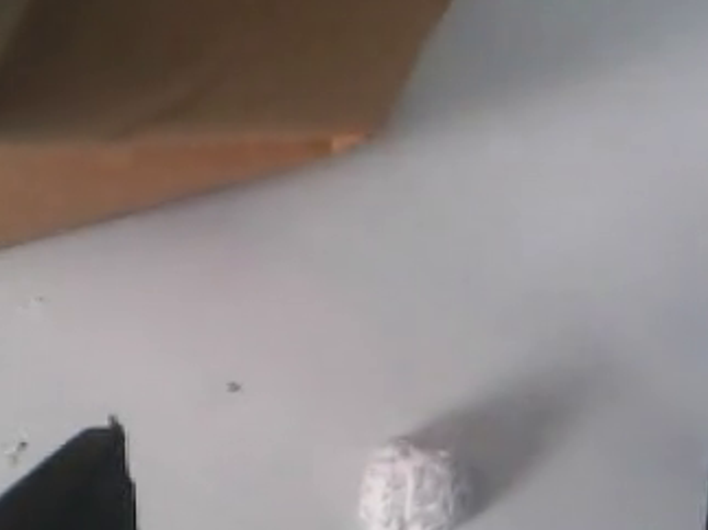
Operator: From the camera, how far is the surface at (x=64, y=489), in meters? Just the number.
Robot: 0.102
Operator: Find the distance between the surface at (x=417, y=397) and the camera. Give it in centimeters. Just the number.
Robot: 19.7
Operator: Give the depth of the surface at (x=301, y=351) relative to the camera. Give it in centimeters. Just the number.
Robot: 20.0
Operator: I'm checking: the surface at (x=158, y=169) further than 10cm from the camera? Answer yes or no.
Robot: Yes.
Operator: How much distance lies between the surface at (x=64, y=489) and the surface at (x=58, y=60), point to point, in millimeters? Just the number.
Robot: 39
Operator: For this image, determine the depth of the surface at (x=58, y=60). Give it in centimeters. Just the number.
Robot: 9.4
